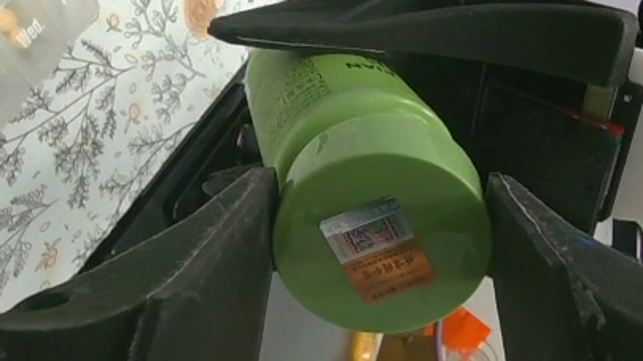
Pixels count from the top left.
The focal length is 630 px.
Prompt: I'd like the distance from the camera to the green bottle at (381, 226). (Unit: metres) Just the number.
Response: 0.134

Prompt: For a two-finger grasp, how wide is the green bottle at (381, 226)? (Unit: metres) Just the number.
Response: 0.043

